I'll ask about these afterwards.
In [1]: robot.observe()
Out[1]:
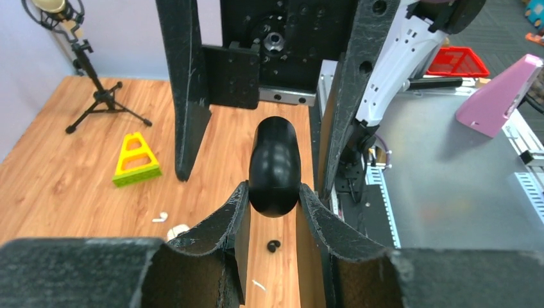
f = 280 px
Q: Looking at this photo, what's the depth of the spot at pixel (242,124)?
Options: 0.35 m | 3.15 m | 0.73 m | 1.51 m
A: 0.73 m
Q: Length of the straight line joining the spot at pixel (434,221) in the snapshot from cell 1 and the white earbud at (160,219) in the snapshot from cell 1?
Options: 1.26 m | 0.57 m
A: 0.57 m
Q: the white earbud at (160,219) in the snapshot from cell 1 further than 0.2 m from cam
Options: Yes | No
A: Yes
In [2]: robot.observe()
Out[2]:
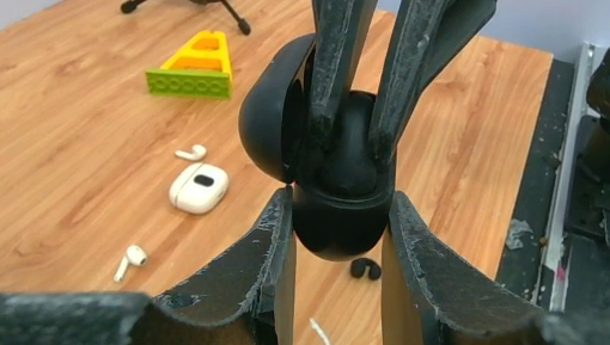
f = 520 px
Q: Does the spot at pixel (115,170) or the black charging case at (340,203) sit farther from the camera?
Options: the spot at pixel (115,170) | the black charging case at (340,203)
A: the spot at pixel (115,170)
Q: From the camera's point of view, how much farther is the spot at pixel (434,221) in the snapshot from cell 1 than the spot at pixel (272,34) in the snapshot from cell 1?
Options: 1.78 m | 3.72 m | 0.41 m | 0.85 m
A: 0.41 m
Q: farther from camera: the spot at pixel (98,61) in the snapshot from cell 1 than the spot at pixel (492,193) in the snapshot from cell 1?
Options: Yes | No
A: Yes
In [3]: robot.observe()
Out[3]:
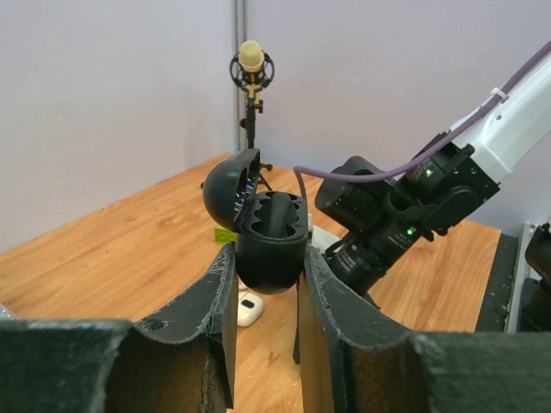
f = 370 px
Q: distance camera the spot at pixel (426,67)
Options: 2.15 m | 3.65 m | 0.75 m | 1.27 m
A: 0.75 m
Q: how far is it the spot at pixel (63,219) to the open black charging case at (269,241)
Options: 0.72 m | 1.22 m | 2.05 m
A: 0.72 m
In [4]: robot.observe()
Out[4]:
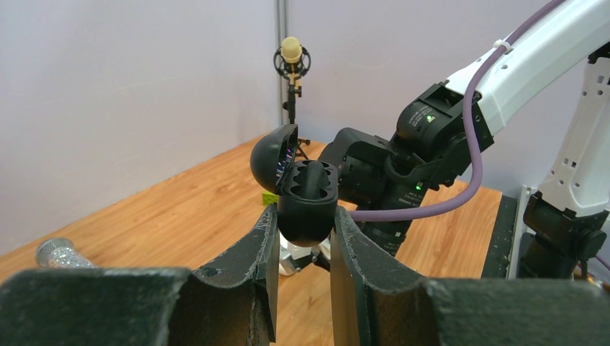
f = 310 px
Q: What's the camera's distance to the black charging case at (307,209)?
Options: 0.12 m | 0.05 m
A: 0.12 m
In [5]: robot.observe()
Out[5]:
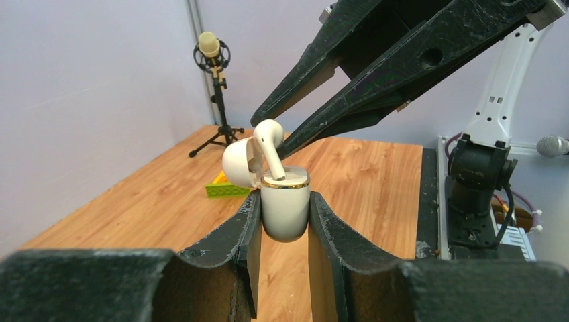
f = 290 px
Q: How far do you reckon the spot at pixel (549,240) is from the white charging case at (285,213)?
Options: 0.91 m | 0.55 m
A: 0.55 m
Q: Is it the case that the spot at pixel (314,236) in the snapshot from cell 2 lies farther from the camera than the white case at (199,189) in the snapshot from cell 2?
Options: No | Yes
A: No
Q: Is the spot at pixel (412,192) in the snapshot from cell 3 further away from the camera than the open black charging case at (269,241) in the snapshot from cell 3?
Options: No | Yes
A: Yes
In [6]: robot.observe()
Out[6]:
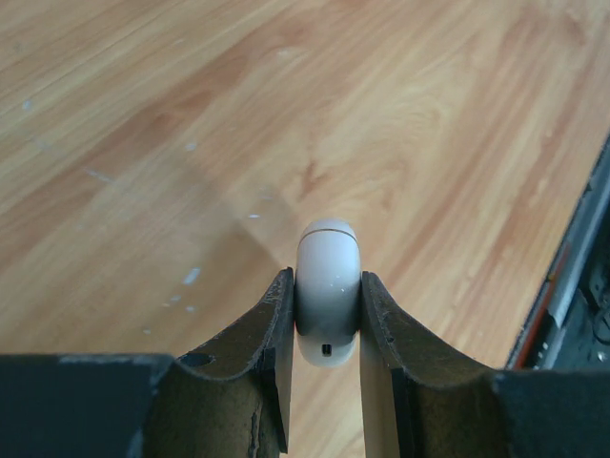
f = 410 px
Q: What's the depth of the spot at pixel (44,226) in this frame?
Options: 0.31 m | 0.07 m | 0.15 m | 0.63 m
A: 0.15 m
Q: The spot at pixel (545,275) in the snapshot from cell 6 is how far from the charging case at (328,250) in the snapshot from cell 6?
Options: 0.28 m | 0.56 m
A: 0.28 m
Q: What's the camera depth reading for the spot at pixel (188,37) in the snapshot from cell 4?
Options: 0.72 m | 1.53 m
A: 0.72 m
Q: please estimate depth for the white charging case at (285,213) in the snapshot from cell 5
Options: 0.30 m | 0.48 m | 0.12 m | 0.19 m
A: 0.12 m
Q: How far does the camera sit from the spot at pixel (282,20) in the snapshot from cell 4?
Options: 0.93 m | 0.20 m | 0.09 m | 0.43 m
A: 0.93 m
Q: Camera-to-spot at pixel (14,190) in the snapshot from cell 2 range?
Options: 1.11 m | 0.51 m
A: 0.51 m
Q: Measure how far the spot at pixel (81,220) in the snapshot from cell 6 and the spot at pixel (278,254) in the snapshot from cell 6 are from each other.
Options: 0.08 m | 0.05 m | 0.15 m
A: 0.08 m
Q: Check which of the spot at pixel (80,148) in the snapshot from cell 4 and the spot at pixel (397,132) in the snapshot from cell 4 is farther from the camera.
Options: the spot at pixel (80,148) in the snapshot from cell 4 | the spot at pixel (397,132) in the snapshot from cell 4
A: the spot at pixel (80,148) in the snapshot from cell 4
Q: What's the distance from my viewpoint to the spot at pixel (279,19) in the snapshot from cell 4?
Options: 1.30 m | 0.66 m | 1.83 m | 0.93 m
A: 0.93 m
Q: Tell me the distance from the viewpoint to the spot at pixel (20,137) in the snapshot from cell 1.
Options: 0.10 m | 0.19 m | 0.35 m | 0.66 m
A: 0.66 m
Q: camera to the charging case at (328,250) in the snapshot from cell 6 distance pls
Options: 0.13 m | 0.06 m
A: 0.13 m
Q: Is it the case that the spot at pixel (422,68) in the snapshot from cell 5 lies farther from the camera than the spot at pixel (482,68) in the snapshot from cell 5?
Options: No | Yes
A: No
